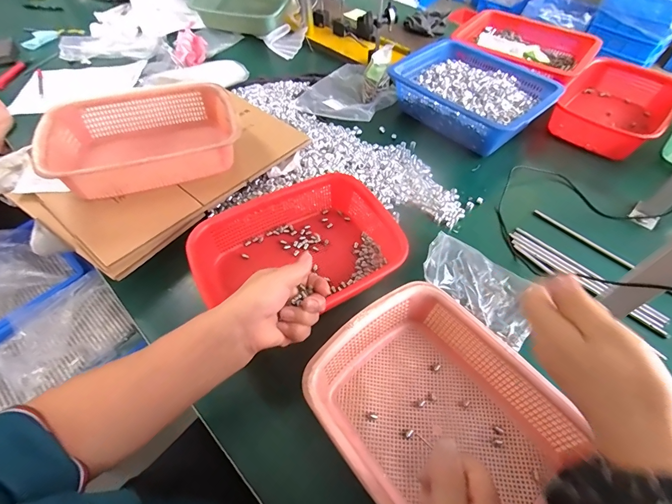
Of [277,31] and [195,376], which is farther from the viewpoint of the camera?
[277,31]

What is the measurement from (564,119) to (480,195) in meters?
0.304

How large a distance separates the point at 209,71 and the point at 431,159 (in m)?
0.588

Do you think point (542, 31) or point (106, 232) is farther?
point (542, 31)

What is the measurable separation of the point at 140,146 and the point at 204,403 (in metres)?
0.487

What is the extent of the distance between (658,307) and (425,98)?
56.5 cm

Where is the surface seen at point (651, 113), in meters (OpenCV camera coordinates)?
(0.762, -0.335, 0.830)

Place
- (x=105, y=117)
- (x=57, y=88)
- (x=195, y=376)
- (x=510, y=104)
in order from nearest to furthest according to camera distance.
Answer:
1. (x=195, y=376)
2. (x=105, y=117)
3. (x=510, y=104)
4. (x=57, y=88)

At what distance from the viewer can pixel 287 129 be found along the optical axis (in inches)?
27.65

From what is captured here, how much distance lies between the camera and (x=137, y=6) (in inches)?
42.82

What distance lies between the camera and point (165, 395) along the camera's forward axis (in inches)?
12.52

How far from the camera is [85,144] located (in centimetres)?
61.8

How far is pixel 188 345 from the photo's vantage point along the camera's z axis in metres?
0.320

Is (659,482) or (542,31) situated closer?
(659,482)

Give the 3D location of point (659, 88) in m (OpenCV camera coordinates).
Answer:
(0.774, -0.391, 0.822)

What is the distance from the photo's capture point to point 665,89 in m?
0.811

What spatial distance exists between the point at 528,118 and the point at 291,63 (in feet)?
2.216

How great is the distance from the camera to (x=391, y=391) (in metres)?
0.441

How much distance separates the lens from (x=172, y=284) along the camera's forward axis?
543 mm

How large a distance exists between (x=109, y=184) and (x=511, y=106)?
76.1 cm

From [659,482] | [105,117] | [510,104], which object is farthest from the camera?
[510,104]

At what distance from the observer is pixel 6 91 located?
87.6cm

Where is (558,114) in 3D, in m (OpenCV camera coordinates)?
(0.497, -0.307, 0.767)
